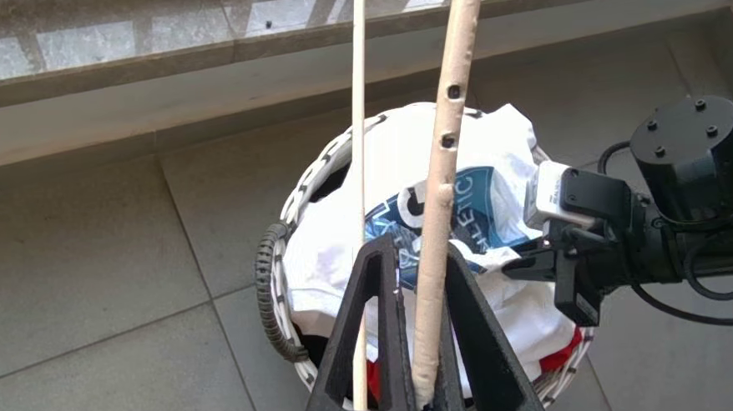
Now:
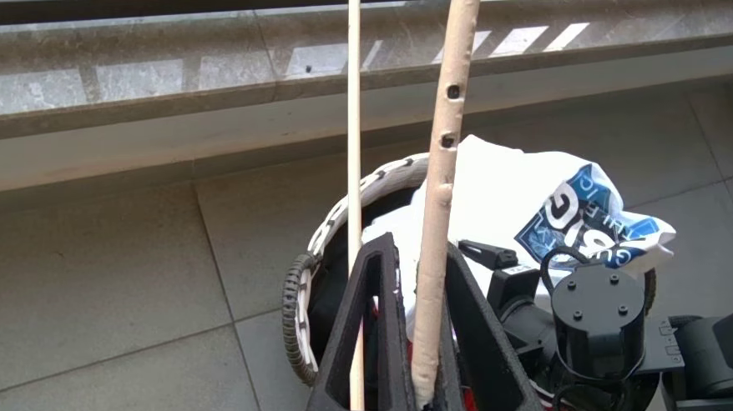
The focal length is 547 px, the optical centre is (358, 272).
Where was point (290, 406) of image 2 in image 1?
[278, 381]
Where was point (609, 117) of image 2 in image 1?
[586, 63]
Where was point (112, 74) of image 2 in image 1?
[53, 40]
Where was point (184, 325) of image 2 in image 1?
[160, 306]
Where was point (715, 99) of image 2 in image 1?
[693, 39]
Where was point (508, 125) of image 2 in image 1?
[485, 77]
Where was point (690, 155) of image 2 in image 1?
[669, 98]
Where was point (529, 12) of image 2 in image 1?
out of view
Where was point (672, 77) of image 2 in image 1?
[649, 18]
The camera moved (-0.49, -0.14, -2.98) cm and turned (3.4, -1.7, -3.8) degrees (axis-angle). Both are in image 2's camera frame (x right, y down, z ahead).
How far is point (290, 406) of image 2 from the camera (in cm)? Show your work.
Same point in image 1: (278, 381)
Lens distortion: small
Without the rotation = (278, 381) rotated by (-3.4, 1.7, 3.8) degrees = (285, 410)
Disparity in x = 285 - 290 = -5 px, too small to triangulate
Depth ≈ 86.2 cm
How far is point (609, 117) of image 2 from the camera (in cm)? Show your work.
Same point in image 1: (586, 63)
Lens distortion: small
Without the rotation = (586, 63) rotated by (-3.4, 1.7, 3.8) degrees = (613, 113)
Disparity in x = 613 - 609 = 4 px, too small to triangulate
Depth ≈ 122.9 cm
